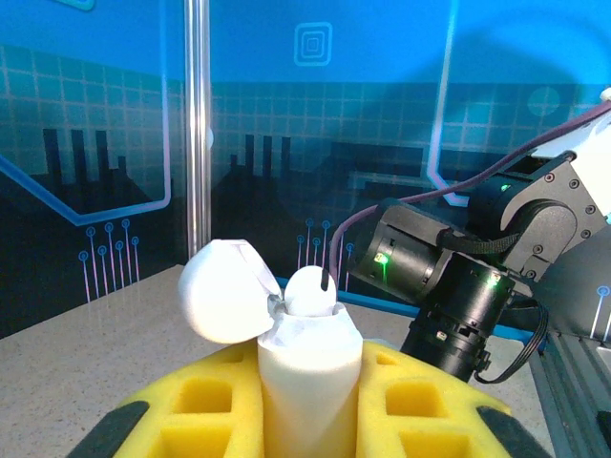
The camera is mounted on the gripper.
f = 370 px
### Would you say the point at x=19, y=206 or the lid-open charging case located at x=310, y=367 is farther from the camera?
The point at x=19, y=206

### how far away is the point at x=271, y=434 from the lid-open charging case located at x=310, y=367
0.016 m

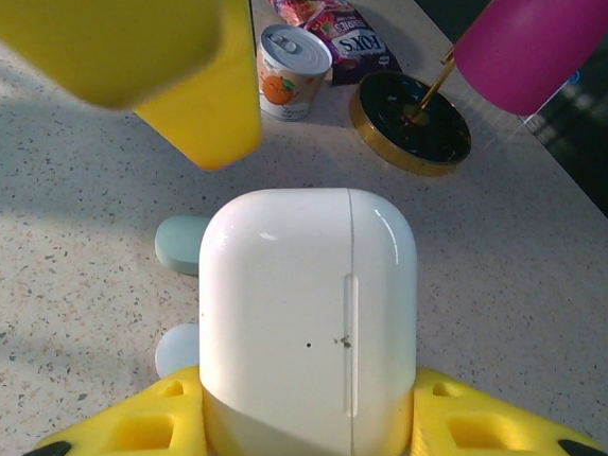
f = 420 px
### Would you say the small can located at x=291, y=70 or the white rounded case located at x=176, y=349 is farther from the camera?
The small can

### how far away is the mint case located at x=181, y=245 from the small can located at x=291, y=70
0.203 m

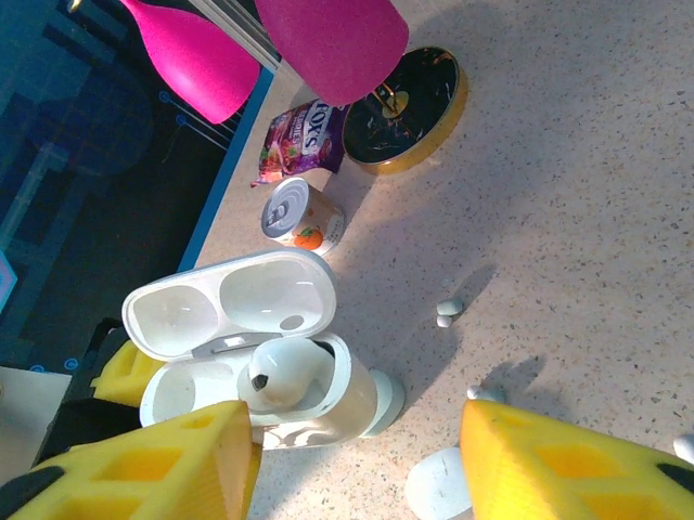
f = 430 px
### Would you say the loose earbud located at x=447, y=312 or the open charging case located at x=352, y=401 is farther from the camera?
The loose earbud

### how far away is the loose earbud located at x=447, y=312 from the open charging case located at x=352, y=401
0.265 m

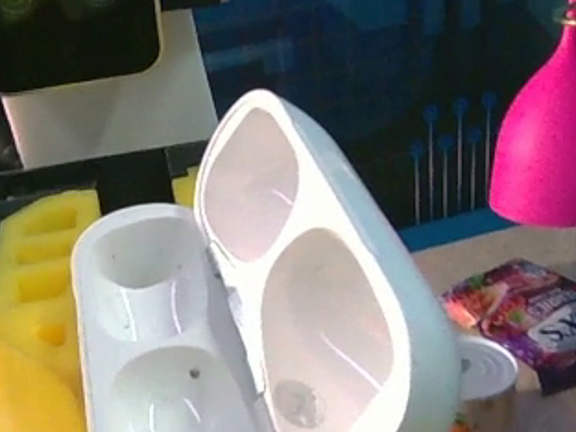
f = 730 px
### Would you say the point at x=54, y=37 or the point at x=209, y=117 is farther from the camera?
The point at x=209, y=117

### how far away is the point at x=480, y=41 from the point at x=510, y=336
0.373 m

